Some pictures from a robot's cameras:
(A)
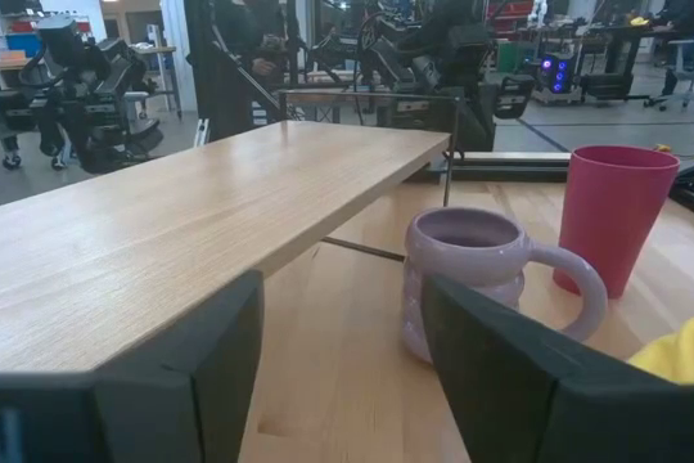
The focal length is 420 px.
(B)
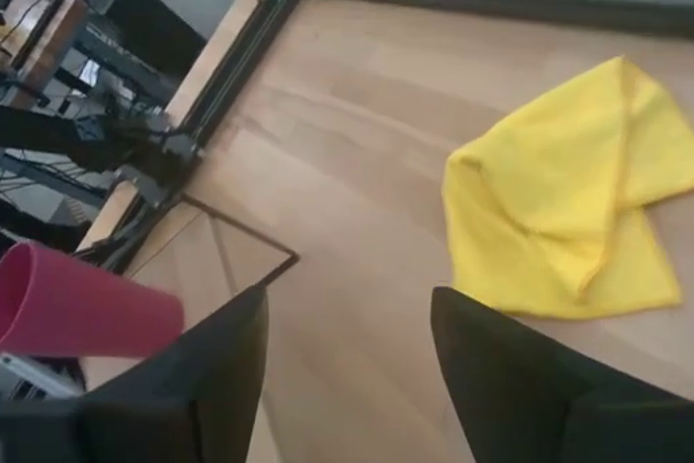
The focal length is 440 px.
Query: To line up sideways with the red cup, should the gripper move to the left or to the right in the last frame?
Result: left
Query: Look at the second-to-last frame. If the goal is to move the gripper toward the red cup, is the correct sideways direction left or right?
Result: right
